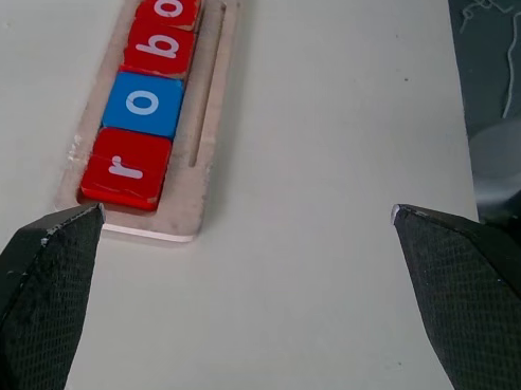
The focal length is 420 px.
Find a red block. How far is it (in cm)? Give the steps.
Position in the image: (126, 169)
Edges: (89, 161), (164, 176)
Size in pixels = √((164 - 89)² + (176 - 161)²) = 76 px
Actual size ≈ 3.0 cm
Depth = focal length · actual size / size in pixels = 420 · 3.0 / 76 = 16.6 cm
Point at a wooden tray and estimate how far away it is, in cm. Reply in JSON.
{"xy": [175, 222], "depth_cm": 16.6}
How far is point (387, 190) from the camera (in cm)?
18.5
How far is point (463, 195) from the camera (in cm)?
18.7
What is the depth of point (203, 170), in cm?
17.7
